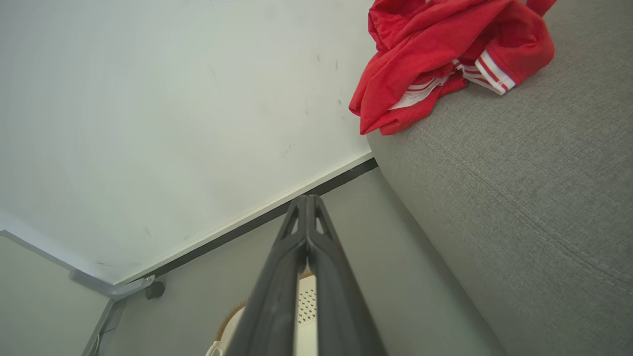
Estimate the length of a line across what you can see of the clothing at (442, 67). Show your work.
Real size: about 19.9 cm
Edges: (365, 67), (543, 67)
Apparent size = 543 - 365 = 178 px
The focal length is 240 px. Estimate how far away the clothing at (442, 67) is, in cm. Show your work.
Distance from the camera = focal length * real size / apparent size = 240 * 19.9 / 178 = 26.8 cm
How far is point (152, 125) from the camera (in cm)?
61.2
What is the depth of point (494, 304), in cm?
24.1
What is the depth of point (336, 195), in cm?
78.7
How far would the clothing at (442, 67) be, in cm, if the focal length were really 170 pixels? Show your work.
Distance from the camera = focal length * real size / apparent size = 170 * 19.9 / 178 = 19.0 cm
